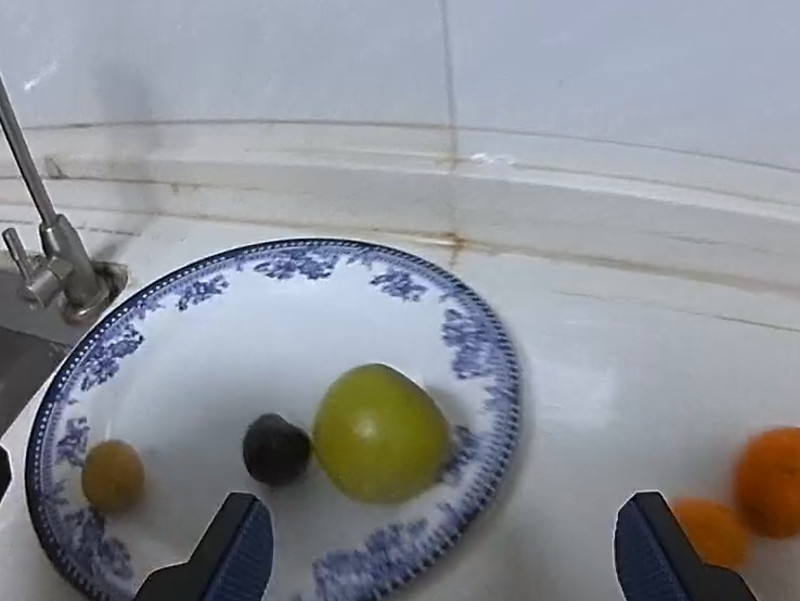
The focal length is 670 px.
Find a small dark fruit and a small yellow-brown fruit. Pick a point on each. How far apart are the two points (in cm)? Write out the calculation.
Small dark fruit: at (278, 448), depth ~ 23.9 cm
Small yellow-brown fruit: at (112, 473), depth ~ 23.2 cm
Gap in the image plane ~ 6.8 cm
Depth gap = 23.9 - 23.2 = 0.7 cm
Distance = sqrt(gap in the image plane**2 + depth gap**2) = sqrt(6.8**2 + 0.7**2) = 6.8 cm
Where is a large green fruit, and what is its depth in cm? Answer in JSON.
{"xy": [381, 432], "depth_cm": 21.8}
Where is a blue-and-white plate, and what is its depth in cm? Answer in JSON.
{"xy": [489, 337], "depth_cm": 28.9}
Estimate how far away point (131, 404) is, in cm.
28.4
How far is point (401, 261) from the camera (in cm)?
33.3
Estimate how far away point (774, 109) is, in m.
0.27
